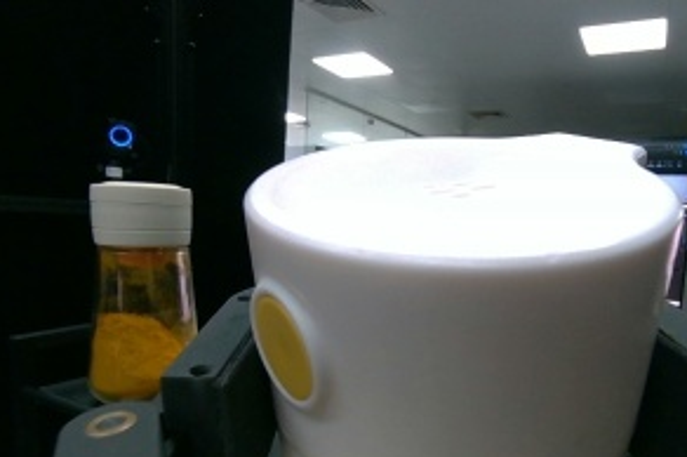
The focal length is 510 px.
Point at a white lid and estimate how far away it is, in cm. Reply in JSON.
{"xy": [139, 210], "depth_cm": 26.2}
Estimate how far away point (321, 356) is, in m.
0.061
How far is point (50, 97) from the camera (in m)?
1.083
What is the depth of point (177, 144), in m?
1.238
